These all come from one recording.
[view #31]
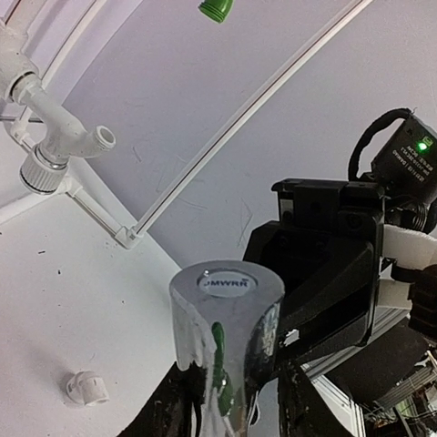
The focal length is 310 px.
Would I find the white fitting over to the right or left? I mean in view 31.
Left
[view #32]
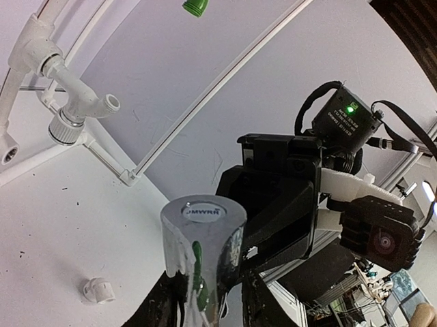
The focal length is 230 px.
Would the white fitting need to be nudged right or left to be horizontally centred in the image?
Right
